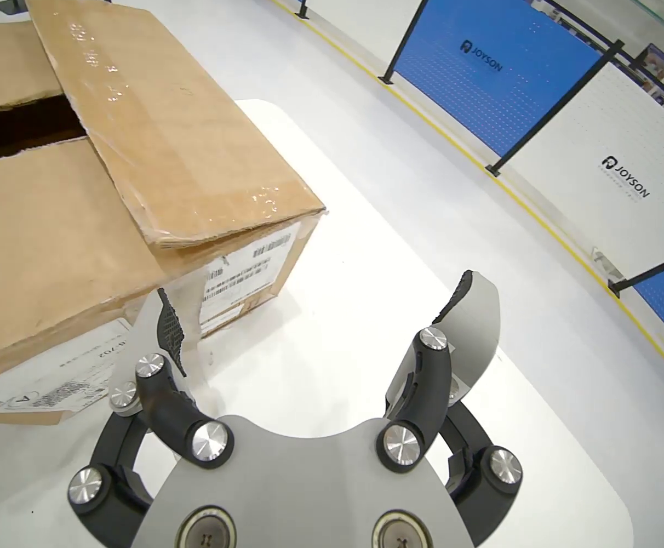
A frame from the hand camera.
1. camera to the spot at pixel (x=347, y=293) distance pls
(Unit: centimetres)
36.4 centimetres.
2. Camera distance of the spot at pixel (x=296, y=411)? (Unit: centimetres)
27.3 centimetres.
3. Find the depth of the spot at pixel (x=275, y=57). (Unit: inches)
80.6 inches.
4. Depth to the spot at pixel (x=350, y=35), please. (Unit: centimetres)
265.1 centimetres.
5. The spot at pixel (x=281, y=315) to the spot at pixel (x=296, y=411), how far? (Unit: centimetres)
10.4 centimetres.
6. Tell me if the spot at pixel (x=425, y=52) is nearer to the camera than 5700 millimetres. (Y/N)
Y.
